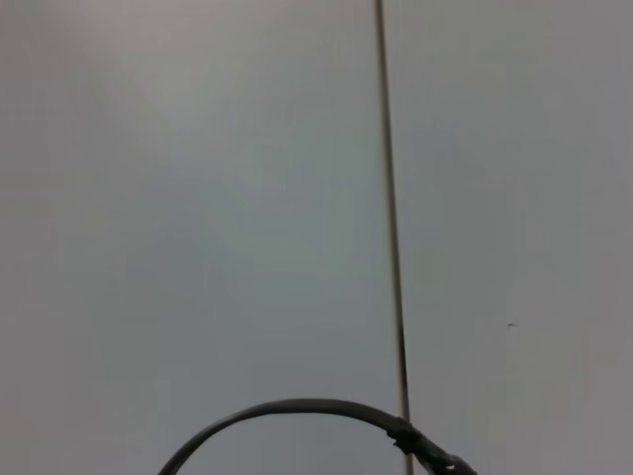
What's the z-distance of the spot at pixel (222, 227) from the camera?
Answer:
~19.2 inches.
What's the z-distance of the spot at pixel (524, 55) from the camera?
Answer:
~16.4 inches.
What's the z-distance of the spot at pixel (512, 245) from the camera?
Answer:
~16.0 inches.
